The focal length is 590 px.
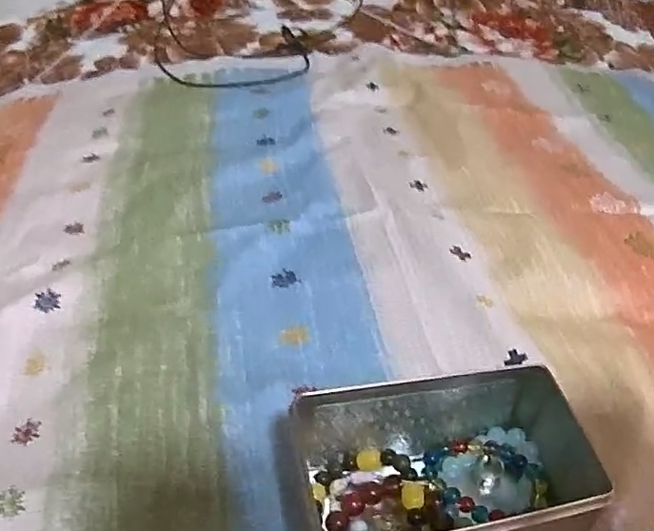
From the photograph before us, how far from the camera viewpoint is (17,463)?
1.006 ft

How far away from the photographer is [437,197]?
0.53m

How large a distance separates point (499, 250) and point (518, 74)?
45.6 cm

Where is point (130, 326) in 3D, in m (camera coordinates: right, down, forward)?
(-0.141, 0.039, 0.402)

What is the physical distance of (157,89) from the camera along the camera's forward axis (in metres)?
0.73

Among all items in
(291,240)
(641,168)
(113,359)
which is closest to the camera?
(113,359)

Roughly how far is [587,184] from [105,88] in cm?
61.9

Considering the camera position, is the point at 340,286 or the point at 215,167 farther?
the point at 215,167

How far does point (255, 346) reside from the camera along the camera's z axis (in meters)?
0.39

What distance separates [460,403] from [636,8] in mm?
1093

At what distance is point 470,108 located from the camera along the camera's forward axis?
0.70 meters

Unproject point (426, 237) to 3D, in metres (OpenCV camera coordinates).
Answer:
(0.082, -0.024, 0.479)

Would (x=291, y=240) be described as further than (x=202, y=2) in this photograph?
No

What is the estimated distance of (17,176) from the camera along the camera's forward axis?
576 millimetres

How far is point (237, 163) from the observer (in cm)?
57.8

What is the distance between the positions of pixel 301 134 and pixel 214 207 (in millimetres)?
156

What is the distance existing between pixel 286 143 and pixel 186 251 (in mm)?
195

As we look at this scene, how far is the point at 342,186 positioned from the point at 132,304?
22.2cm

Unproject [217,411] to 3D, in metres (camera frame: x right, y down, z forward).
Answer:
(-0.068, 0.086, 0.344)

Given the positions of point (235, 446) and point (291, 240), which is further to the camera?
point (291, 240)

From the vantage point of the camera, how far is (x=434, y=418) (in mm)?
307

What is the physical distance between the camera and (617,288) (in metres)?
0.44

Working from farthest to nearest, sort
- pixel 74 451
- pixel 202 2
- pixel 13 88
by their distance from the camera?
pixel 202 2 → pixel 13 88 → pixel 74 451
